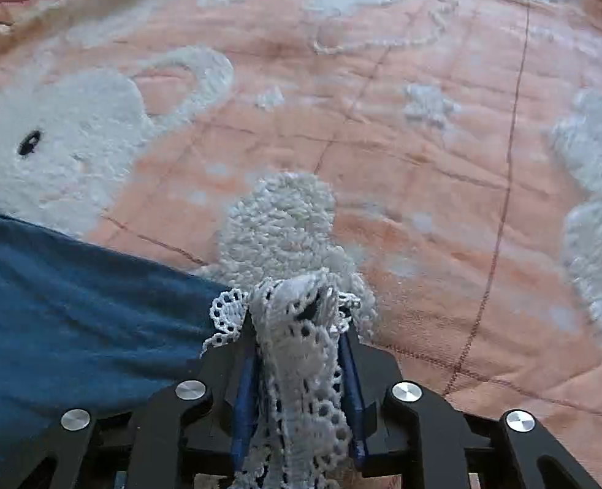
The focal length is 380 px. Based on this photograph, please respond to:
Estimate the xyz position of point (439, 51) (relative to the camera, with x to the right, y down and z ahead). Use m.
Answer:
(0.086, -0.118, 0.199)

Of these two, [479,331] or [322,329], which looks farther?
[479,331]

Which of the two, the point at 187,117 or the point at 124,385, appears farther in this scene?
the point at 187,117

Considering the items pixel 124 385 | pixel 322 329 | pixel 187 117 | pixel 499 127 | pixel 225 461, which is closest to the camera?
pixel 225 461

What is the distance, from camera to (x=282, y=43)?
235 millimetres

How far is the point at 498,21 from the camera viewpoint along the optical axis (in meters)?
0.212

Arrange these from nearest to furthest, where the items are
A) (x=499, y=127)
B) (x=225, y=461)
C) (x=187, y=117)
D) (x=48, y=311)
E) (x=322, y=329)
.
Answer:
(x=225, y=461)
(x=322, y=329)
(x=48, y=311)
(x=499, y=127)
(x=187, y=117)

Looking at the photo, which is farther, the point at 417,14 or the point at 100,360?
the point at 417,14

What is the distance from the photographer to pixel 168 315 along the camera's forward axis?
0.119m

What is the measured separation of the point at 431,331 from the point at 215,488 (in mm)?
78

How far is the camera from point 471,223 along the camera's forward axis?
0.432ft

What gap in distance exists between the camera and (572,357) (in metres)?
0.096

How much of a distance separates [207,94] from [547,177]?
19.5 centimetres

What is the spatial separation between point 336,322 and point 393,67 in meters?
0.166

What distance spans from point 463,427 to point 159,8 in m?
0.433

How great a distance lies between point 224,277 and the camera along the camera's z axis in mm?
139

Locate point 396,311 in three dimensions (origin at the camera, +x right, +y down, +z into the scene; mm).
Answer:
(31, 22, 119)

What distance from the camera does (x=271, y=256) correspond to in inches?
5.55

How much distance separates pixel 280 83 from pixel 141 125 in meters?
0.090

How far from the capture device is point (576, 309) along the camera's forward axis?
104mm

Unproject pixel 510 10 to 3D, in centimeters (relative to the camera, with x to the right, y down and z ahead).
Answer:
(16.6, -18.1, 22.0)

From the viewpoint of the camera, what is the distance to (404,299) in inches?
4.76
